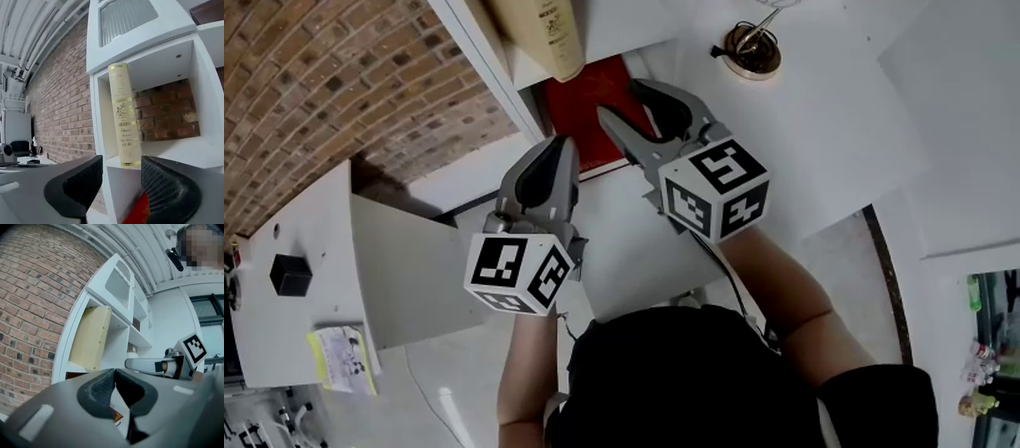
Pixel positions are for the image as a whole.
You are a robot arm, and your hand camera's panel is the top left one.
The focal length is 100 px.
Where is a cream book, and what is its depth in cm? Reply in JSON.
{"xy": [124, 112], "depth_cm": 19.8}
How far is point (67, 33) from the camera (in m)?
1.221
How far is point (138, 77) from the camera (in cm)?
31.7
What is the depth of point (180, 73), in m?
0.312
